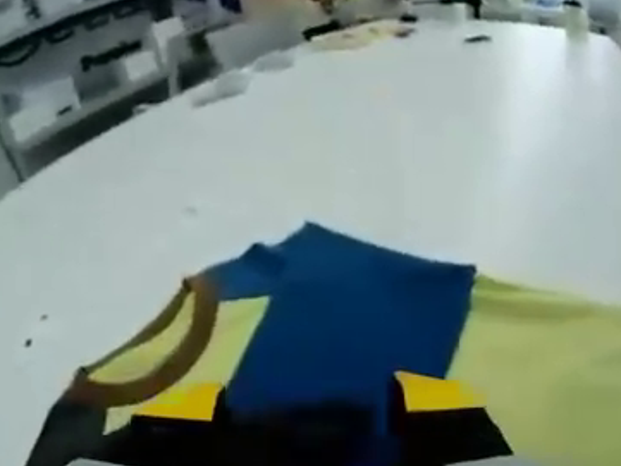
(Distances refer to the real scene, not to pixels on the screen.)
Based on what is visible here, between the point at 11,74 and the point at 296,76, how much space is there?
81.69 inches

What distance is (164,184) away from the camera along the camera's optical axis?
461 mm

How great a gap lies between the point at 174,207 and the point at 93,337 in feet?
0.630

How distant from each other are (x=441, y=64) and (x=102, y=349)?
833 millimetres

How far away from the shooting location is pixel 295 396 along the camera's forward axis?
19.4cm

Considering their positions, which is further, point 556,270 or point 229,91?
point 229,91

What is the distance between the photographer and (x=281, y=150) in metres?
0.478

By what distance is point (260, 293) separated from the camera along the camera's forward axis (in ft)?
0.874

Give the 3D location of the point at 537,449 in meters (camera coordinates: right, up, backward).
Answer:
(0.118, -0.114, -0.138)

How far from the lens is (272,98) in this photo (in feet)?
2.281

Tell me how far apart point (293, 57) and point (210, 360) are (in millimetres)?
1063

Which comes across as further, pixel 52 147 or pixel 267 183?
pixel 52 147

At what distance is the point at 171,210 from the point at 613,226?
0.462 meters

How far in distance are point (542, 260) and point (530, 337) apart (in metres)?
0.076

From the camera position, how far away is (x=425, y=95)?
1.869 feet

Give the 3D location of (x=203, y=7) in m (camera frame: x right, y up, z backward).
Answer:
(-0.883, 1.863, -2.527)

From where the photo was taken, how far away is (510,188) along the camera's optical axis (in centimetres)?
31.9

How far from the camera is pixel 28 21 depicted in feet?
4.000

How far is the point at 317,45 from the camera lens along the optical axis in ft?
3.721

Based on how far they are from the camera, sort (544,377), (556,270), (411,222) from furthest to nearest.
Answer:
(411,222)
(556,270)
(544,377)

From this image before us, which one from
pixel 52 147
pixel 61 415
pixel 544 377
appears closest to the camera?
pixel 544 377

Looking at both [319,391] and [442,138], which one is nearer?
[319,391]

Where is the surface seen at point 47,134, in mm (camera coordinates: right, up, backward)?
(-1313, 473, -1430)
